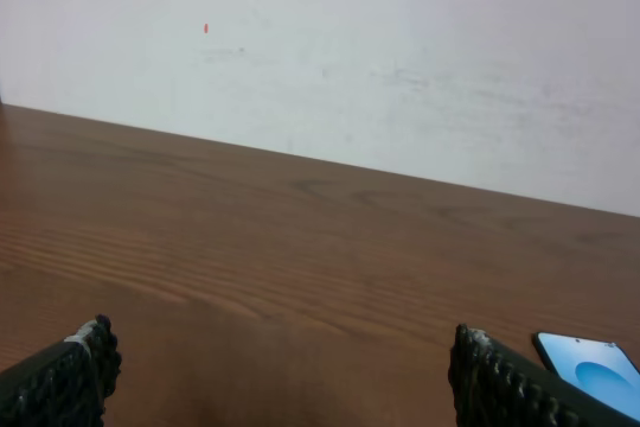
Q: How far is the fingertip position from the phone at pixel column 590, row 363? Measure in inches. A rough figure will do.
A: About 14in
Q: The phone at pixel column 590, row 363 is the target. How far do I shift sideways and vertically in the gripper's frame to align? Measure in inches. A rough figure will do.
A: 10in to the right, 7in down
